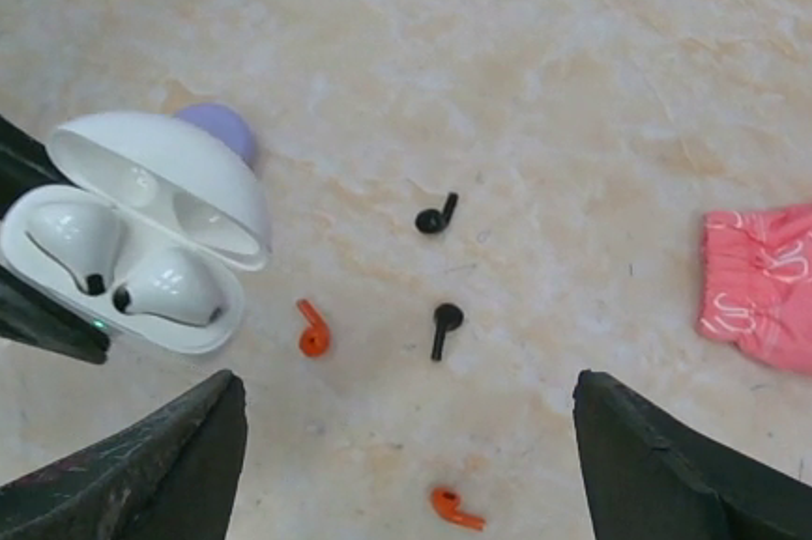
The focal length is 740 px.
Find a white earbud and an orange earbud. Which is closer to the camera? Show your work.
White earbud: at (79, 232), depth: about 13.6 cm
Orange earbud: at (315, 339), depth: about 38.7 cm
Compare the depths: 13.6 < 38.7
Closer: white earbud
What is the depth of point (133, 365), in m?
0.374
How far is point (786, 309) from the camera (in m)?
0.410
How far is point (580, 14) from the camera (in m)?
0.497
